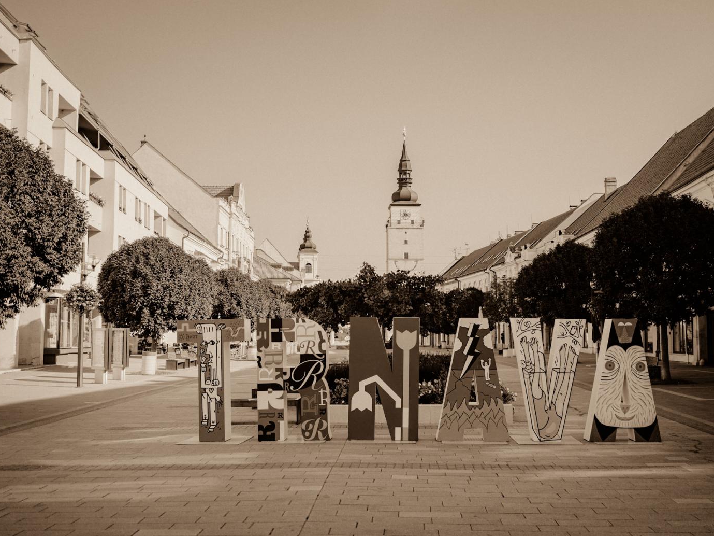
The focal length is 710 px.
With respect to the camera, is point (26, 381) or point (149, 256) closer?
point (26, 381)

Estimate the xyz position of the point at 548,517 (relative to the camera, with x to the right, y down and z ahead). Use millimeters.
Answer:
(1913, 2484, 7083)

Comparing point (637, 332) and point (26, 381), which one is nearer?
point (637, 332)

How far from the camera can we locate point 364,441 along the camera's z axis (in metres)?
11.9

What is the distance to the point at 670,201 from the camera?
23101 mm

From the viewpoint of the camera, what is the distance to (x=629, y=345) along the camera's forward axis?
38.6 feet

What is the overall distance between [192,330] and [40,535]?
5.65 m

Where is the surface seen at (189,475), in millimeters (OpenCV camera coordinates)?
(-2156, 2669, 9269)

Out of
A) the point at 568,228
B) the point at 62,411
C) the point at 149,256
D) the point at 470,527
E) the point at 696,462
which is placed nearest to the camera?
the point at 470,527

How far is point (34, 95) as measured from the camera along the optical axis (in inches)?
1166

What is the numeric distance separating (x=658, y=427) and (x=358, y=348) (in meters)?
5.57

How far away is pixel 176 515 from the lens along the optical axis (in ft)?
23.6

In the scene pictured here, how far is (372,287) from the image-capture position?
19654 millimetres

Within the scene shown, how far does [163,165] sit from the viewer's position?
66.4 meters

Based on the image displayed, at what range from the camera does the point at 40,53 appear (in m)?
30.0

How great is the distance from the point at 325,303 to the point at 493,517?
1313 cm

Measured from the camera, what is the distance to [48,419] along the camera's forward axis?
15.0 meters

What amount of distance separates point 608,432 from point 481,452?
95.3 inches

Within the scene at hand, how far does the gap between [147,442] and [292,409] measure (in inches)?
161

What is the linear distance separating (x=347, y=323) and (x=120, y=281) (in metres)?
13.4

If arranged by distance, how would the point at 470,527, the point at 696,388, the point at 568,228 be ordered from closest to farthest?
the point at 470,527, the point at 696,388, the point at 568,228

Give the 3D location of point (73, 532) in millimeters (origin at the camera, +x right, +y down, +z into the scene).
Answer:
(-2598, 2422, 6611)
